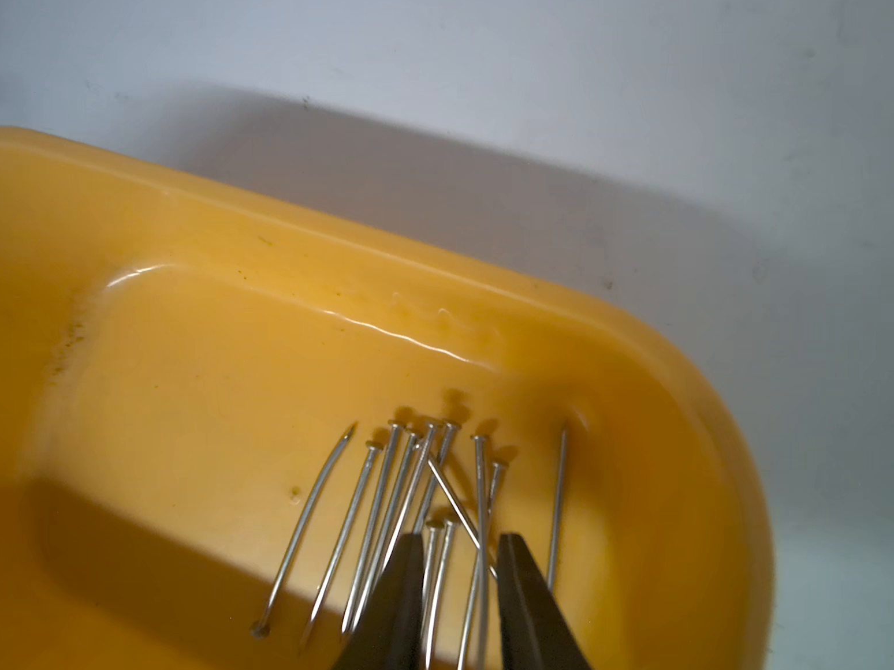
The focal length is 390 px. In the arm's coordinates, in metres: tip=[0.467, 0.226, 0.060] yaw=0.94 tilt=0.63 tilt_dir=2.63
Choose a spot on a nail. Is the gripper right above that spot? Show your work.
Nail: pixel (261, 628)
Where the gripper would land: (470, 506)
Gap right in the image ~ -0.076 m
Gap up in the image ~ -0.042 m
Image right, in the arm's axes = (cos(yaw), sin(yaw)) = (cos(0.94), sin(0.94)) = (0.590, 0.808)
Image up, in the arm's axes = (-sin(yaw), cos(yaw)) = (-0.808, 0.590)
Move = gap right * image right + gap up * image up = -0.076 * (0.590, 0.808) + (-0.042) * (-0.808, 0.590) = (-0.011, -0.086) m
New position = tip + move = (0.467, 0.226) + (-0.011, -0.086) = (0.456, 0.140) m
Distance to move = sqrt((-0.011)**2 + (-0.086)**2) = 0.087 m
Lined up (within 0.02 m)? 0.087 >= 0.02, so no
